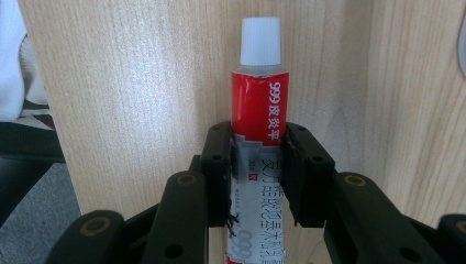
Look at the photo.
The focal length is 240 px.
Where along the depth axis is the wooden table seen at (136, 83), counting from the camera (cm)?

Its depth is about 10.0 cm.

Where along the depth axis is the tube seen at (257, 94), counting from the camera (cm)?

Its depth is about 7.3 cm.

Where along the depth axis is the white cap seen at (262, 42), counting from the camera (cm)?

Its depth is about 6.9 cm.

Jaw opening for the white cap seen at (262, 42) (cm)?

About 1.1 cm across.

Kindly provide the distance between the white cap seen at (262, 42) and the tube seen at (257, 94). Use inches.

Just about 0.6 in.

